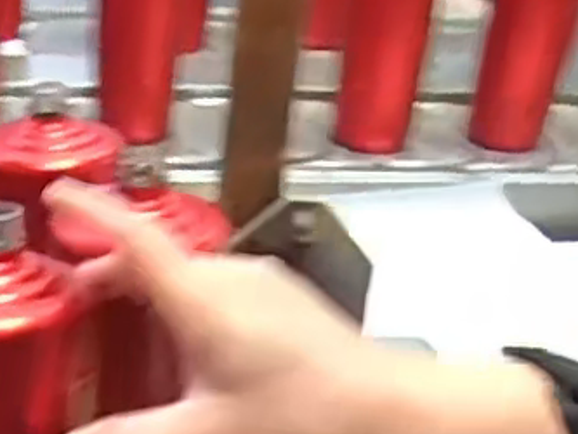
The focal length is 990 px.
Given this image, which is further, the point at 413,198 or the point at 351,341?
the point at 413,198

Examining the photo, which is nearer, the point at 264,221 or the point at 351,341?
the point at 351,341

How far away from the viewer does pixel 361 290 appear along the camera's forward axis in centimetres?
62.4

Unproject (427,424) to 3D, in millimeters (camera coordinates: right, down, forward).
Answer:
(48, 75, 371)

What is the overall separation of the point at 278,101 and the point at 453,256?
34.5 cm

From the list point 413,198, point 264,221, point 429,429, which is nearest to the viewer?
point 429,429

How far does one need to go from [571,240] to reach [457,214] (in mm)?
99

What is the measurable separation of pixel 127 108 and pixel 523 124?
1.345 ft

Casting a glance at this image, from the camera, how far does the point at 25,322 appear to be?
356 millimetres

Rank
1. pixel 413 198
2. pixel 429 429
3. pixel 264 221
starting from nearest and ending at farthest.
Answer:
pixel 429 429, pixel 264 221, pixel 413 198

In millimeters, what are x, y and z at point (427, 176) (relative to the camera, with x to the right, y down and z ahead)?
(116, -35, 901)

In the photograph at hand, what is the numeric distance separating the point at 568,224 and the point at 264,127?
41.5 cm

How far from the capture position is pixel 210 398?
0.355 meters

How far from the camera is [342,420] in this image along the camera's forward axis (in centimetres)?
36.0

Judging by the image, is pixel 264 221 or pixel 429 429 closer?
pixel 429 429

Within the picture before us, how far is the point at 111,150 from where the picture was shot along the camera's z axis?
52.6 centimetres

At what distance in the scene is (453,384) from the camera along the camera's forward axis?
38.6 cm

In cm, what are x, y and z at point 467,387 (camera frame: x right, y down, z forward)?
(6.5, 6.4, 38.7)

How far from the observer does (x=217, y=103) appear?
103.6cm

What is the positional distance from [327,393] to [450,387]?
0.050m

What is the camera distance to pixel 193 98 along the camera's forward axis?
3.396 ft

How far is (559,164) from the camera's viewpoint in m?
0.979

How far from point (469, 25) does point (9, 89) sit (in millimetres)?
653
